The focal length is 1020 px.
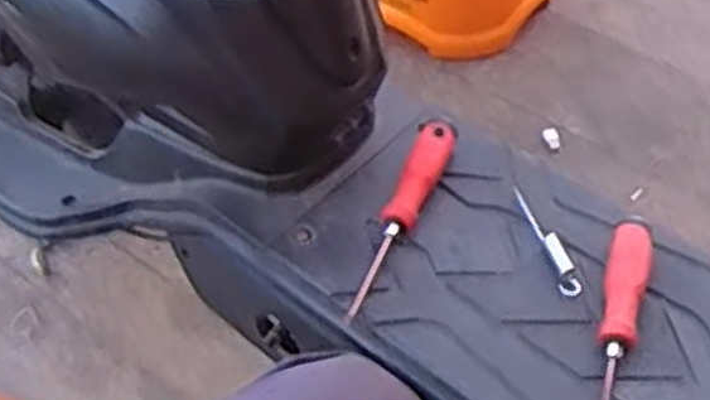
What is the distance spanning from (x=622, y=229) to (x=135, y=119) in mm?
409

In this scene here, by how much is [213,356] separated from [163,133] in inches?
13.89

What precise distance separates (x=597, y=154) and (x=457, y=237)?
0.54 metres

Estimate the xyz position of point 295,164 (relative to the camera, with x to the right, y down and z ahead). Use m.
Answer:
(-0.047, -0.028, 0.808)

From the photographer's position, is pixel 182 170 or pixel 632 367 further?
pixel 182 170

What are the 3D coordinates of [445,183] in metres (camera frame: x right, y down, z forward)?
(0.075, -0.014, 0.841)

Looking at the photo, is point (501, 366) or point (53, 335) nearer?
point (501, 366)

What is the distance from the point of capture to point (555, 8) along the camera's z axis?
145.1 centimetres

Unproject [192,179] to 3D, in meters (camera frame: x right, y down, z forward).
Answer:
(-0.134, -0.017, 0.851)

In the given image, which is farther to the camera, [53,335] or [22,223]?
[53,335]

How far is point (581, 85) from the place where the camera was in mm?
1355

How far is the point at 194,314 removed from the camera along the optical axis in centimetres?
116.2

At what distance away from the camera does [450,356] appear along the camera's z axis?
28.63 inches

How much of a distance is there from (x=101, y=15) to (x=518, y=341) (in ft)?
1.27

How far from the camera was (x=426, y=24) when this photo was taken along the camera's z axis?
4.481 feet

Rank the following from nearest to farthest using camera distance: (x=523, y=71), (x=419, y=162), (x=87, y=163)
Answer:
(x=419, y=162) < (x=87, y=163) < (x=523, y=71)

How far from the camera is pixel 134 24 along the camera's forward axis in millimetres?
753

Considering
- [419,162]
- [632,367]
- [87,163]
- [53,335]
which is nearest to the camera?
[632,367]

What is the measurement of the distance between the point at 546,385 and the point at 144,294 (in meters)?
0.60

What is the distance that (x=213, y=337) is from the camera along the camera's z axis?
44.69 inches

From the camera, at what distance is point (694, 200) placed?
1228 millimetres

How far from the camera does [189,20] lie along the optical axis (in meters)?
0.73

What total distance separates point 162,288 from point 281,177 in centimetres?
41.5
